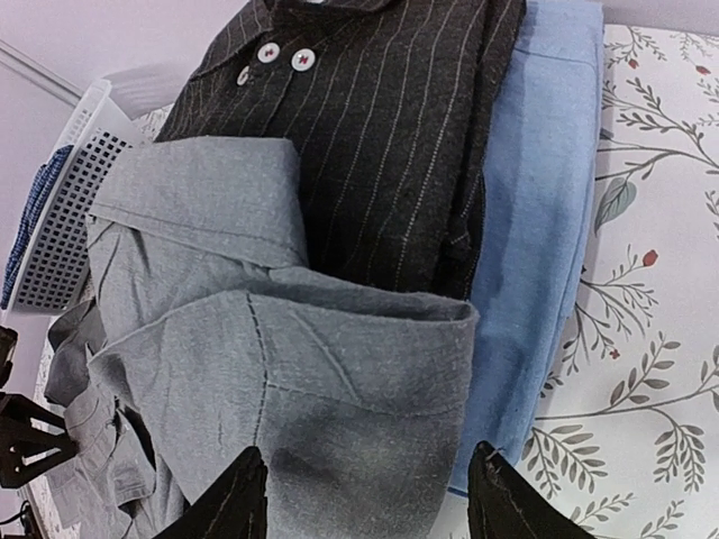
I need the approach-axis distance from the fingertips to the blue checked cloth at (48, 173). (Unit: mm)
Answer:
271 millimetres
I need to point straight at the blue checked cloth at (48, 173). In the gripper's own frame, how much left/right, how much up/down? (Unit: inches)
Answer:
left 13.7 inches; up 1.8 inches
